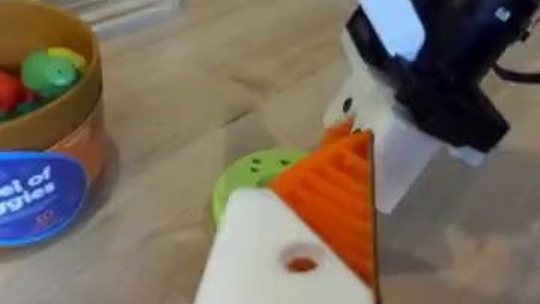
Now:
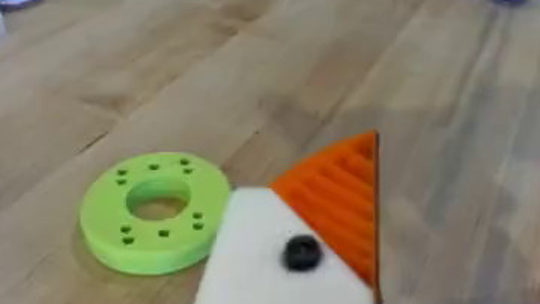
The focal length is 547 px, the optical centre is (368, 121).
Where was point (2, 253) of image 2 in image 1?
[153, 199]
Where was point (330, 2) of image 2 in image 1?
hidden
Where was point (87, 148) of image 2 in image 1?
[232, 122]
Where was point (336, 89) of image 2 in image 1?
hidden
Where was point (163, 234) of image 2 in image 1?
hidden
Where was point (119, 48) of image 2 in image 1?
[269, 39]
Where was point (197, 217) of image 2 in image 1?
hidden
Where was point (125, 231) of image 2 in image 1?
hidden
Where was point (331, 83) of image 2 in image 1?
hidden
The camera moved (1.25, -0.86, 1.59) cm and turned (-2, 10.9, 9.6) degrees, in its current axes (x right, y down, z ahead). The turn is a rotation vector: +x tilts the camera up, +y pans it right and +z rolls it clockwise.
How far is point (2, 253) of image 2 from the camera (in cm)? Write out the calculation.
Match in image 1: (153, 199)
Lens distortion: small
Corrected for the turn = (153, 199) rotated by (2, -10.9, -9.6) degrees = (40, 233)
Shift in x = 40 - 2 = 38 px
Pixels from centre = 40 - 368 = -328 px
Depth = (focal length * move right - pixels from centre * move ahead) / shift = (547 * 1.25 - (-328) * 1.59) / 38 = (683.75 - (-521.52)) / 38 = 1205.27 / 38 = 31.7 cm
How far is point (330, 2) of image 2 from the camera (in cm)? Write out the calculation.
Match in image 1: hidden, so can't triangulate
Estimated depth ≈ 62.0 cm
